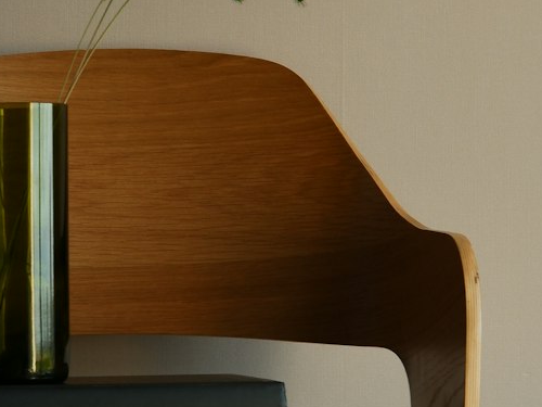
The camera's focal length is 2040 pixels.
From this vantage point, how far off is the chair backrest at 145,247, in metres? 1.792 m.
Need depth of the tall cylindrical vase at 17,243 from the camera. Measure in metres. 1.554 m.
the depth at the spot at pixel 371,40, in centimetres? 190.0 cm.
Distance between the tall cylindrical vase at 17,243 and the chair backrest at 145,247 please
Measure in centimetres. 25.9 cm.
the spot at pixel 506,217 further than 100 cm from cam Yes.
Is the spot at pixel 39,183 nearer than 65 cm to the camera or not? No.
